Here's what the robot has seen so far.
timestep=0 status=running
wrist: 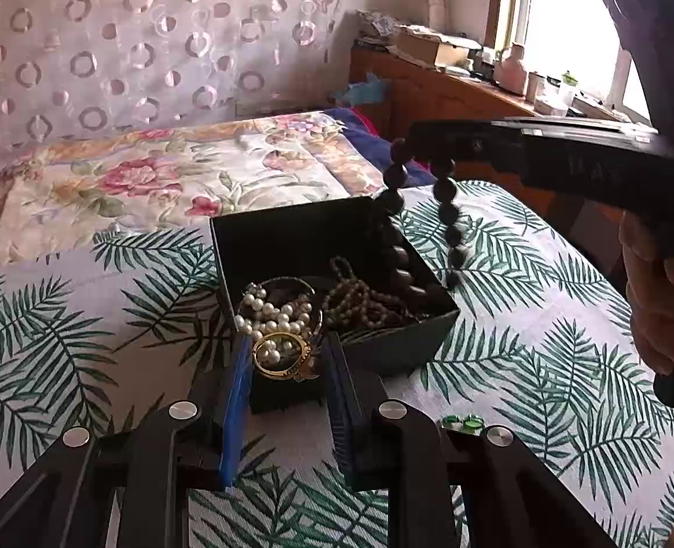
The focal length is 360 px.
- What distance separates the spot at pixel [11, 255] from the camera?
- Close to 547 mm.
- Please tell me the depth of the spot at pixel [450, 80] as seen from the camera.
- Somewhere near 1416 mm.
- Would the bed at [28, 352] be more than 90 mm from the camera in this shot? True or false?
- True.
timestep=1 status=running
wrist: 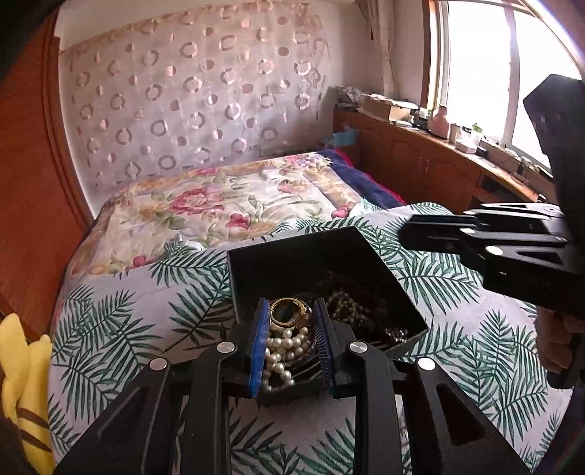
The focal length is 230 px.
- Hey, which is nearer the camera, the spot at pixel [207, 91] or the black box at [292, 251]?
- That's the black box at [292, 251].
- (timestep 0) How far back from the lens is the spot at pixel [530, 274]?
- Close to 328 mm.
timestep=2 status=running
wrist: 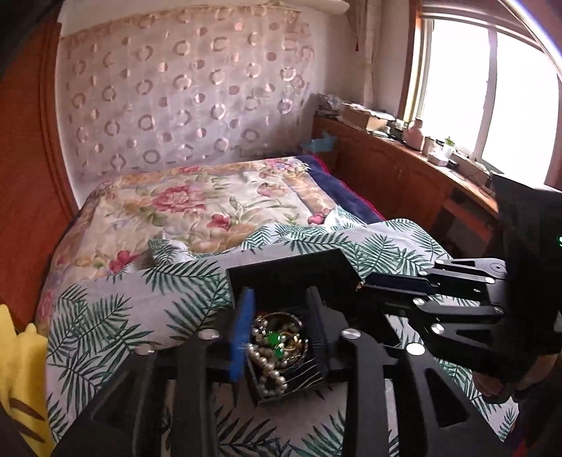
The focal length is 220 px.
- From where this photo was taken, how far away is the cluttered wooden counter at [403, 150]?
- Around 1175 mm.
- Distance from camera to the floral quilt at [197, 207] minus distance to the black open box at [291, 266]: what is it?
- by 652 mm
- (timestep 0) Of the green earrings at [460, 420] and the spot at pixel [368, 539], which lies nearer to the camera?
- The spot at pixel [368, 539] is nearer the lens.
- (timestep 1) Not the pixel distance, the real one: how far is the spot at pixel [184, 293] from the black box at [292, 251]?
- Approximately 129 mm.
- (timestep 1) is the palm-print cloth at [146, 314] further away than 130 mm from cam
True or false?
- True.
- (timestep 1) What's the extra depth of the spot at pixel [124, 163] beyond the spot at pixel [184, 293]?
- Around 1209 mm, I think.
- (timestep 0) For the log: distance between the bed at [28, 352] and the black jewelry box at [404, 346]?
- Straight line: 266 mm.
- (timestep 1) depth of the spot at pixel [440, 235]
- The spot at pixel [440, 235] sits about 109 mm away.
